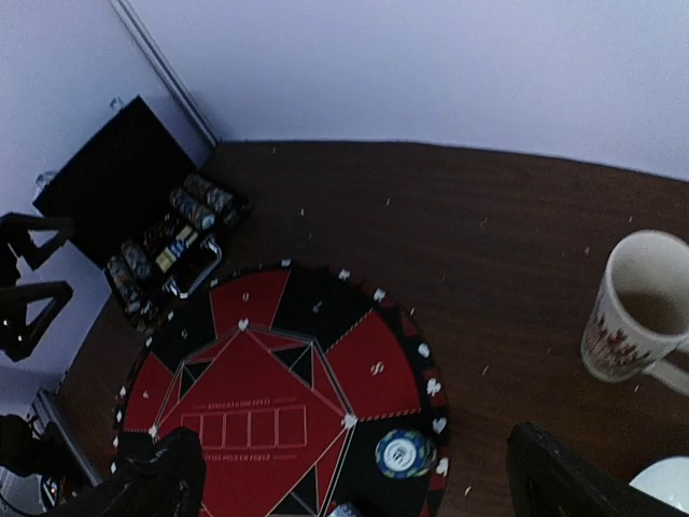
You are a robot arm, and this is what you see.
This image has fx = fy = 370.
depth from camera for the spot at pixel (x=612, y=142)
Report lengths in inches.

About 15.8 in from the camera.

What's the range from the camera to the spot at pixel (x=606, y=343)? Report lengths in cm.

Somewhere near 24.0 cm.

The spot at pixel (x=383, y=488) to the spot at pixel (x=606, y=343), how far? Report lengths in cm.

roughly 24.2 cm

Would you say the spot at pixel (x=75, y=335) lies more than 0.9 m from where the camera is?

nope

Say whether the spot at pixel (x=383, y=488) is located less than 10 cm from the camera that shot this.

nope

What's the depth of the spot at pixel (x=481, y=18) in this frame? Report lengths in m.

That's 0.365 m.

